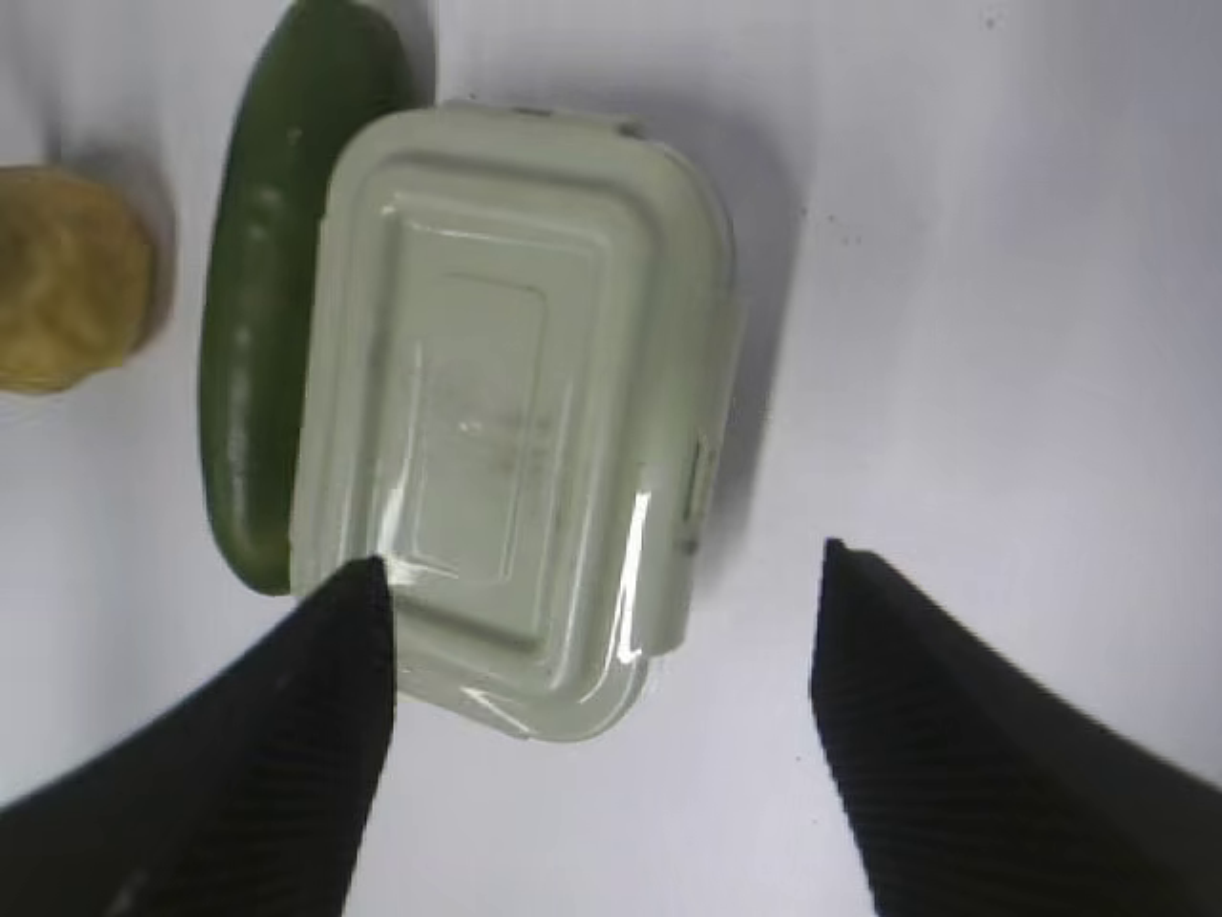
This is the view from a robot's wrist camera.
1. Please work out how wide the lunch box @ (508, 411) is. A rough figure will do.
approx. 11 centimeters
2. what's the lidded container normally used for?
storing or carrying food
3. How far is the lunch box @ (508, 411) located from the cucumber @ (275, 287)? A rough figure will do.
approx. 9 centimeters
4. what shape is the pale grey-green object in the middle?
It's a rectangle with rounded corners.
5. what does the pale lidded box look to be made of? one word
Plastic
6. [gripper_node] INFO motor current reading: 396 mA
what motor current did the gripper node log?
The gripper node logged a motor current of 396 mA.
